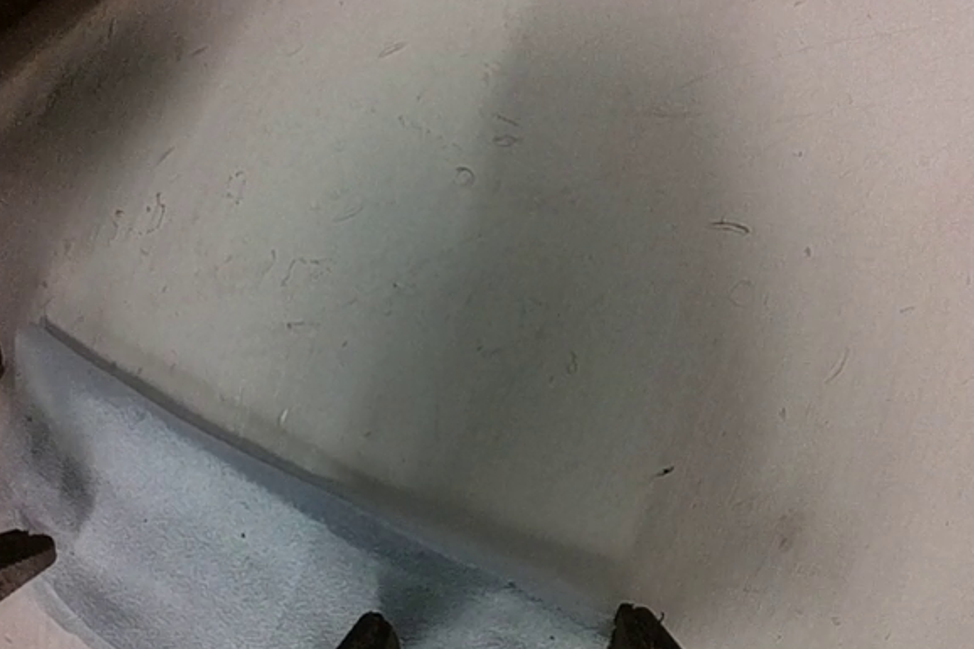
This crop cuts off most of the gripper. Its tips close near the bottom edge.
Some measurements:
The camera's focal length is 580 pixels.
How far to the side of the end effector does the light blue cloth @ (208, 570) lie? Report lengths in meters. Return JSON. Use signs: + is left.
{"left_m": 0.061}
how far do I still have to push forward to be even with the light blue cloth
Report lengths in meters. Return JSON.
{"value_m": 0.010}
